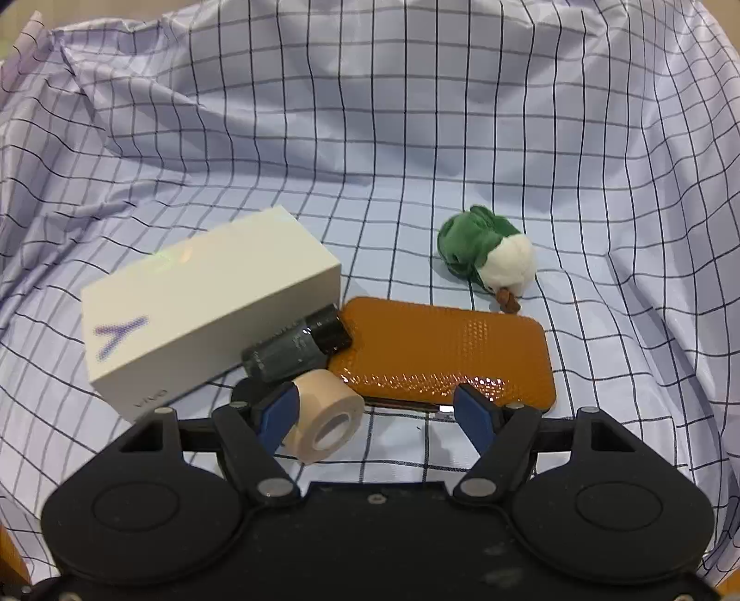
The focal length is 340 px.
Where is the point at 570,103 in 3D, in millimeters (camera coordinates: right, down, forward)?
(199, -211, 274)

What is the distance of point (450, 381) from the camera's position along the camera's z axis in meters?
0.20

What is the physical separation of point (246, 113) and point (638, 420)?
45.8 centimetres

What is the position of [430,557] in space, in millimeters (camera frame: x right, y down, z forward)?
(8, 37, 41)

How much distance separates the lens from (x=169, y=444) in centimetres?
6.4

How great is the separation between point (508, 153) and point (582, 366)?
233 mm

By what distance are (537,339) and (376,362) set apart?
0.11 metres

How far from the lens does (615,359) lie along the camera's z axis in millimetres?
227

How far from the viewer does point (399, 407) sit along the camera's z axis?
203 millimetres

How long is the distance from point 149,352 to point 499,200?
1.161 feet

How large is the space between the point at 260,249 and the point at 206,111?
0.706ft

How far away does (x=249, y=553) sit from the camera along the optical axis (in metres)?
0.04

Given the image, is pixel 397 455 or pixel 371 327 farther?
pixel 371 327

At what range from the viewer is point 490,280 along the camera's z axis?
10.26 inches

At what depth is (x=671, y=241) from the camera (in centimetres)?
24.2

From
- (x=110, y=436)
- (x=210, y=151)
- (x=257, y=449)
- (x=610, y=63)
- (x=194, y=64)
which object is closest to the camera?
(x=257, y=449)

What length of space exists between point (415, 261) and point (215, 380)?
0.627ft

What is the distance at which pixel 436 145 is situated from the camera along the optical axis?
1.124 feet

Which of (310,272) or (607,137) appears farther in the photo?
(607,137)

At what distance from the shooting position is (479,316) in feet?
0.77

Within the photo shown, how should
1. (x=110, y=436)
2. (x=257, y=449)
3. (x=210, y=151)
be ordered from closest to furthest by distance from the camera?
(x=257, y=449), (x=110, y=436), (x=210, y=151)

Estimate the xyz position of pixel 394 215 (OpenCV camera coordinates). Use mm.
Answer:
(15, -91, 341)

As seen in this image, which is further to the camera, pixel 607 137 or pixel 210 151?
pixel 210 151
